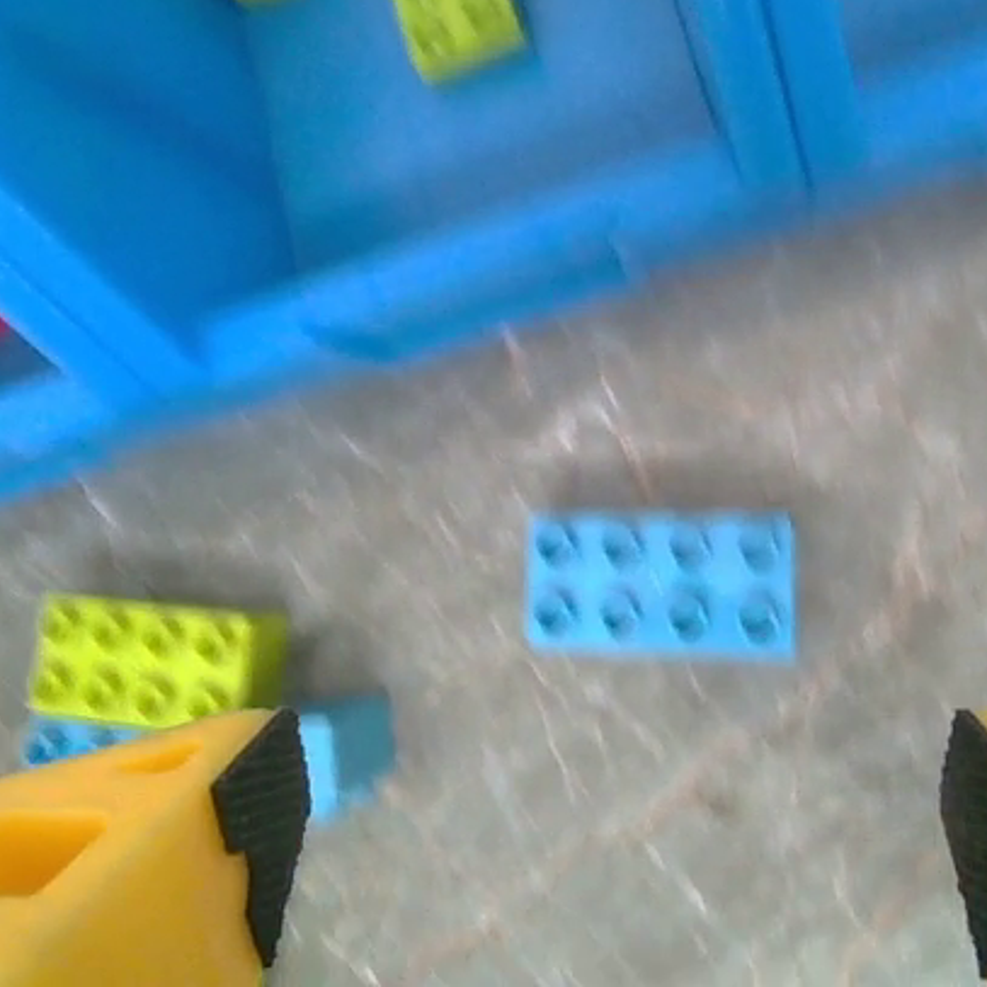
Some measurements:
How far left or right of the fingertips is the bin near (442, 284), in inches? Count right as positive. -1.6
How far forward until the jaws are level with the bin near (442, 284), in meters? 0.128
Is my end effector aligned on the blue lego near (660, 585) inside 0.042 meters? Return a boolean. False
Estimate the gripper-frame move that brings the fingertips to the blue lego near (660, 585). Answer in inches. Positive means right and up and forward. (0.4, -2.6, 4.4)
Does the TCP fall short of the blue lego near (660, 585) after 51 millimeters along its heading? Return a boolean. True
